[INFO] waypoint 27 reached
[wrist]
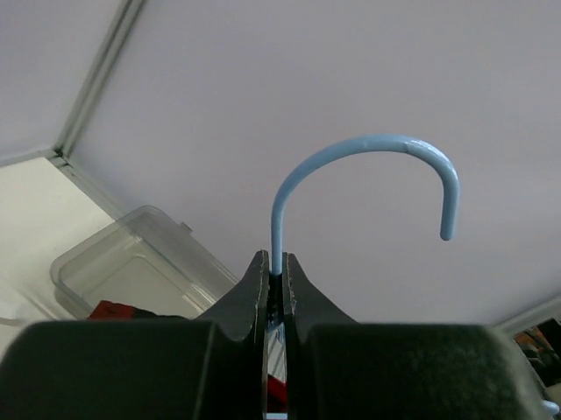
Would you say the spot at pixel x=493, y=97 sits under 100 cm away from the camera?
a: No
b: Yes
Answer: b: Yes
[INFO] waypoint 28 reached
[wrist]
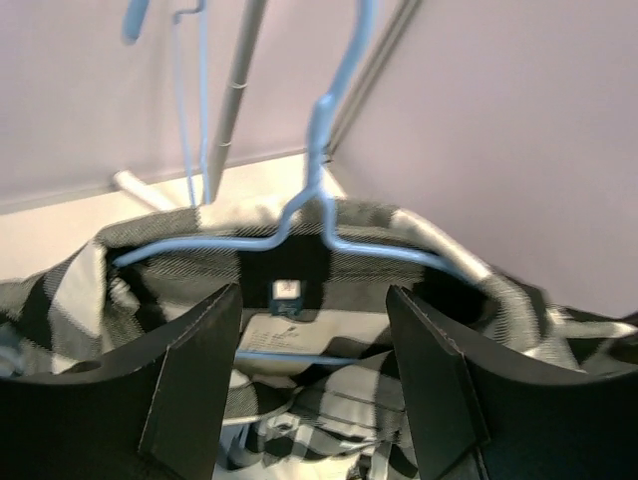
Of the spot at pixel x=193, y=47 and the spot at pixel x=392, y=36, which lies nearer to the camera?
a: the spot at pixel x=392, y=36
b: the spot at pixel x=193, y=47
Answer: b: the spot at pixel x=193, y=47
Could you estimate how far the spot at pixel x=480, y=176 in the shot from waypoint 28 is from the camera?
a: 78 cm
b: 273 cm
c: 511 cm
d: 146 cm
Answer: a: 78 cm
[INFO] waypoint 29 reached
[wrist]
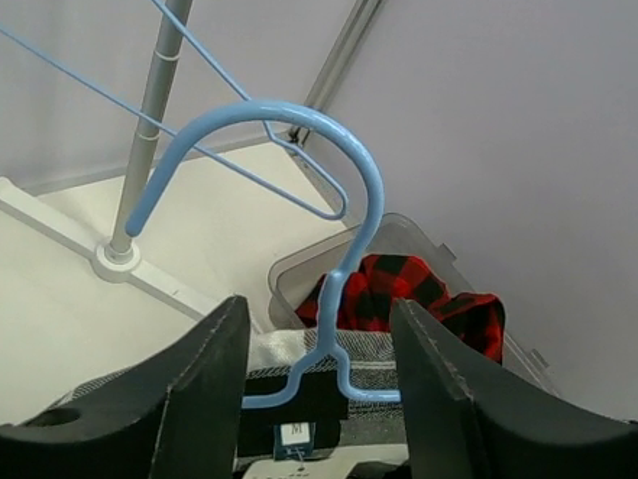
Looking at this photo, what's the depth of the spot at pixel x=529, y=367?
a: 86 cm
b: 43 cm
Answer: a: 86 cm
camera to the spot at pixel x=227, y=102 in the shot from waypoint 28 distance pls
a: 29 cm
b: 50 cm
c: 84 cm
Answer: b: 50 cm
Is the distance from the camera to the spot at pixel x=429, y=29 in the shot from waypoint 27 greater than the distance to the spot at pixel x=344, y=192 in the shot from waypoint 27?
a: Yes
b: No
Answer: b: No
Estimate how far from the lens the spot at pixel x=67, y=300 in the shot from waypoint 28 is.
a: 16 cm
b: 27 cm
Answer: a: 16 cm
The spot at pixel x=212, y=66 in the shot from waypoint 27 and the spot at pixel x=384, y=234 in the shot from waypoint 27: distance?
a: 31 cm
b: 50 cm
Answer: b: 50 cm
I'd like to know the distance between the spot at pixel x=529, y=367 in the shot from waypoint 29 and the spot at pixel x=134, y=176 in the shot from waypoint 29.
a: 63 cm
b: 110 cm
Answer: a: 63 cm
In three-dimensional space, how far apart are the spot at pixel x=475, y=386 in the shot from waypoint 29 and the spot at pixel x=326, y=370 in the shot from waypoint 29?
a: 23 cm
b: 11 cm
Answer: b: 11 cm
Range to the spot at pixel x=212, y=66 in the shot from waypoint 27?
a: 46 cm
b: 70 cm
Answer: b: 70 cm
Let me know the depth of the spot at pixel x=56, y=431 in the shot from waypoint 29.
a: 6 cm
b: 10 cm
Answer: a: 6 cm
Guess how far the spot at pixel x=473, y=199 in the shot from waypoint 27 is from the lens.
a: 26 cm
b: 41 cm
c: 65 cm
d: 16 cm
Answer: c: 65 cm
